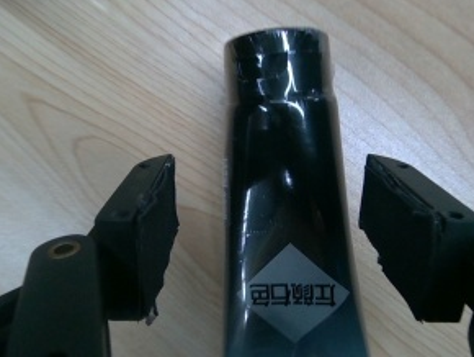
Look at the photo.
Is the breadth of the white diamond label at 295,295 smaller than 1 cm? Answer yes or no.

no

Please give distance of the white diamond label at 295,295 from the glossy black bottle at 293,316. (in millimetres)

Straight line: 6 mm.

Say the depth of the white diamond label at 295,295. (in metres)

Estimated at 0.105 m.

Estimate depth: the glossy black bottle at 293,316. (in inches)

I'd say 4.1 in.

